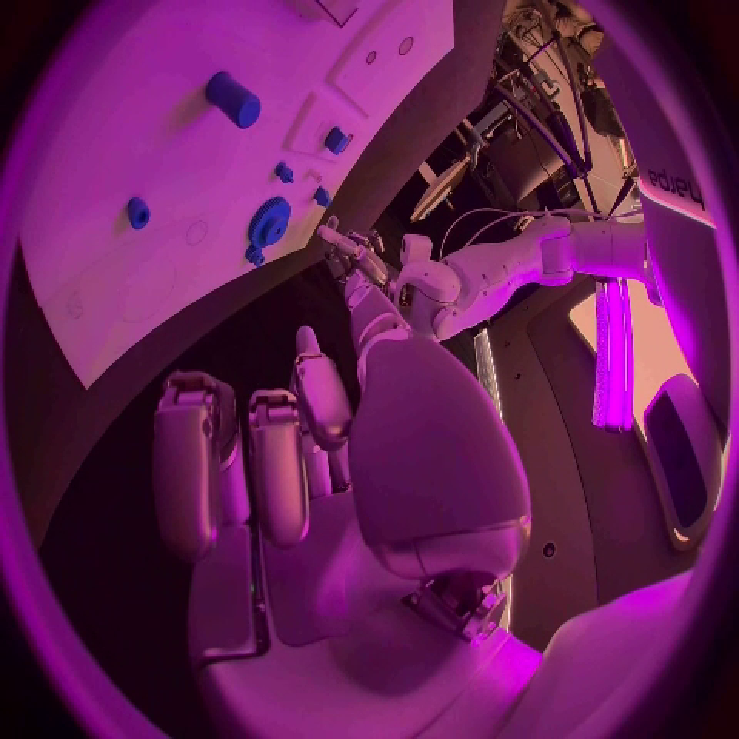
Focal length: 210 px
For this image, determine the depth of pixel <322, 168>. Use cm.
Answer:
23.1 cm
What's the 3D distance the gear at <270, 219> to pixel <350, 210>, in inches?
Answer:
11.6 in
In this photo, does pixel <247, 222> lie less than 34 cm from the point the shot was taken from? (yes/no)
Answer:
Yes
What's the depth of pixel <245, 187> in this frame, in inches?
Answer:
6.1 in
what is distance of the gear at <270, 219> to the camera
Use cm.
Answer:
21.2 cm
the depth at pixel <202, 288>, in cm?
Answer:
20.3 cm
